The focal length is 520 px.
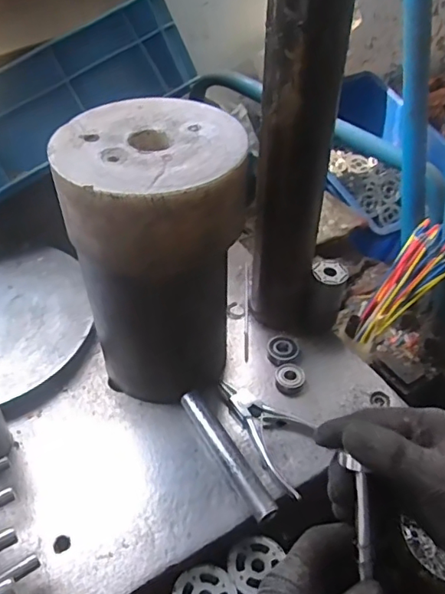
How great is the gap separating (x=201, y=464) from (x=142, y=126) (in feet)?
0.97

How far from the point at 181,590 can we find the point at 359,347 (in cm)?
34.3

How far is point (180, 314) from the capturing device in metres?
0.44

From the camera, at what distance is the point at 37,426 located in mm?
503

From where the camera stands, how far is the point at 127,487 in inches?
18.11

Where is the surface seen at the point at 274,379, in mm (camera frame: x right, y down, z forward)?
(54, 85, 540)

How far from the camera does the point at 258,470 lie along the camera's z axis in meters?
0.47

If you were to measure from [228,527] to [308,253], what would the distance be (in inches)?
10.83

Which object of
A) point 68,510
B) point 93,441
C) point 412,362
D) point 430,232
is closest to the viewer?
point 68,510

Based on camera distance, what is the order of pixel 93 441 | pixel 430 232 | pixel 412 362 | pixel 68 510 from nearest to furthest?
1. pixel 68 510
2. pixel 93 441
3. pixel 430 232
4. pixel 412 362

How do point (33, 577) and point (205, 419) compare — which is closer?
point (33, 577)

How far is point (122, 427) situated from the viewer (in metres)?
0.50

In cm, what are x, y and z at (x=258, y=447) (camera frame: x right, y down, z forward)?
(3.3, 13.9, 48.2)

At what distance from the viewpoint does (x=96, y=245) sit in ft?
1.26

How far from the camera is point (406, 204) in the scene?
61.4cm

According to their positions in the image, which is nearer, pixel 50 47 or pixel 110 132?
pixel 110 132

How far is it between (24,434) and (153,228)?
0.27 meters

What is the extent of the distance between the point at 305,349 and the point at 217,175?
0.27m

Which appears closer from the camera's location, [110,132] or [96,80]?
[110,132]

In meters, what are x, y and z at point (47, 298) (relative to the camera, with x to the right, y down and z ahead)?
(-0.204, 0.002, 0.603)

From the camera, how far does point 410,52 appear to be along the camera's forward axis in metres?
0.52

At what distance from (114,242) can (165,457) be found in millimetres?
216

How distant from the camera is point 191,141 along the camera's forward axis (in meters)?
0.39
